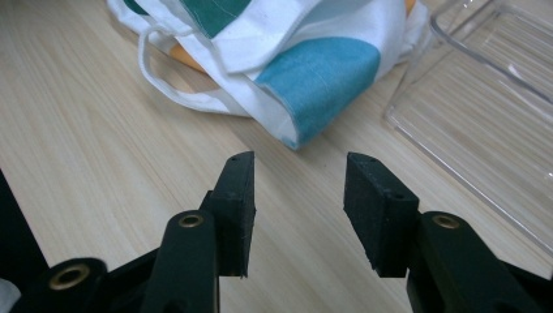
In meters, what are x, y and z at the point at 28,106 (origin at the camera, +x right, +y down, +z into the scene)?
(-0.187, -0.038, 0.213)

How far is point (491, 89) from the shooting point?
0.195m

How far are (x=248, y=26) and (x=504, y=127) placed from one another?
178 millimetres

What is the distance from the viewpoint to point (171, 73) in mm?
217

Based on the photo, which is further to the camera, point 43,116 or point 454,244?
point 43,116

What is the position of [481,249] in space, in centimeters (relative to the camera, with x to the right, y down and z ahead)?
(4.3, 2.0, 5.9)

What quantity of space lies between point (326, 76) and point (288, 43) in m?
0.038

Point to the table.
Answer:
(78, 131)

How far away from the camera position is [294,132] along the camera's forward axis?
0.154 meters

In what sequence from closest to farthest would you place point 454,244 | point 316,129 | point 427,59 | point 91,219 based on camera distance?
point 454,244 < point 316,129 < point 91,219 < point 427,59

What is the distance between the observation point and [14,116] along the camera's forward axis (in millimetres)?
210

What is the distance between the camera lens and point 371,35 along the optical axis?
15.1 cm

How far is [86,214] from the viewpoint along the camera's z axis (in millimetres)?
176

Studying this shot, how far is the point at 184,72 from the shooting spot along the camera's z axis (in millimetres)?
216

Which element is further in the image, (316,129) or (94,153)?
(94,153)

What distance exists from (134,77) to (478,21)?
0.887 feet

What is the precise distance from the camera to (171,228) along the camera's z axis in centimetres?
6.6

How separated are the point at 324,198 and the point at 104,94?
17.9 centimetres
